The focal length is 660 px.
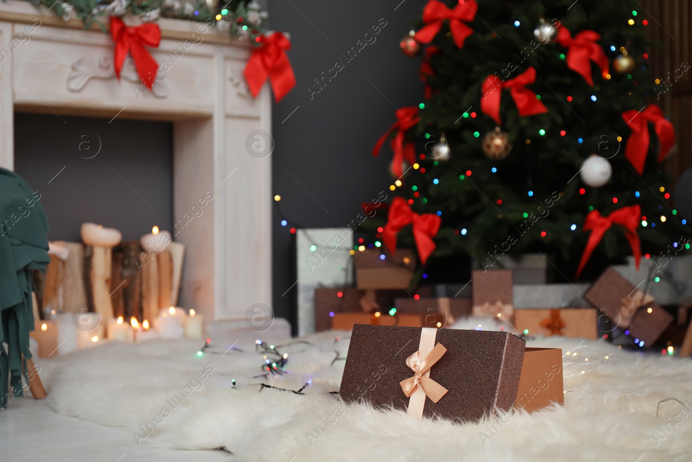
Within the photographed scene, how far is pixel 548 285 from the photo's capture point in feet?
8.48

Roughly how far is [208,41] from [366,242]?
1.12 m

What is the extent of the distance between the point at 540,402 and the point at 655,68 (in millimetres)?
2791

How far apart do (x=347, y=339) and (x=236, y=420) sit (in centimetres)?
93

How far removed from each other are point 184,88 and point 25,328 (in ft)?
4.45

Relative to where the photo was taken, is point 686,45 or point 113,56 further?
point 686,45

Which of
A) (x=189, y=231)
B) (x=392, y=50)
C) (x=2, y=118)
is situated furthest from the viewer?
(x=392, y=50)

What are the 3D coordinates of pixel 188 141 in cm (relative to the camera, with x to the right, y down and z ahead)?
(-72, -41, 304)

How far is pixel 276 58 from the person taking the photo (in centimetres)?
289

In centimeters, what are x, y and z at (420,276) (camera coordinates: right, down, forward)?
(31, 19, 278)

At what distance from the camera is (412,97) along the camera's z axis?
3625mm

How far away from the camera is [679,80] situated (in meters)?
3.40

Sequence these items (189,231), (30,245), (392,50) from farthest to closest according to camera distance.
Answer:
(392,50), (189,231), (30,245)

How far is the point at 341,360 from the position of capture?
6.33ft

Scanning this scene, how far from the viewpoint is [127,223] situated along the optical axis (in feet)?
9.99

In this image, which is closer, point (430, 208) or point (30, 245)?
point (30, 245)

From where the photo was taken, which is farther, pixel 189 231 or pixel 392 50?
pixel 392 50

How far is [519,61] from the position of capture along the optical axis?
2668 mm

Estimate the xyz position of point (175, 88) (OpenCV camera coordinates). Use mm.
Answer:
(-708, -592, 2756)

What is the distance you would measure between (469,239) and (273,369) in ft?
3.46

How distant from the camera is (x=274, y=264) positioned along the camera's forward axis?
3273 millimetres

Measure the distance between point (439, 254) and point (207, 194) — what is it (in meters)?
1.04

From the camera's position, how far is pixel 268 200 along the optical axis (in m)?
2.94
